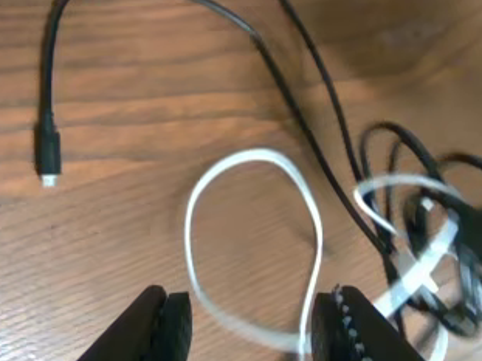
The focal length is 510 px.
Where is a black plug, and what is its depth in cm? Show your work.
Location: (48, 137)
Opposite edges: (48, 112), (48, 186)
Size in pixels = 186 - 112 = 74 px
Real size ≈ 3.6 cm
Depth = focal length × real size / size in pixels = 510 × 3.6 / 74 = 24.8 cm
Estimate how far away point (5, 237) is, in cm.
23.5
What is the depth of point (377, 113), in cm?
38.3
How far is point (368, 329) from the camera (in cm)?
7.5
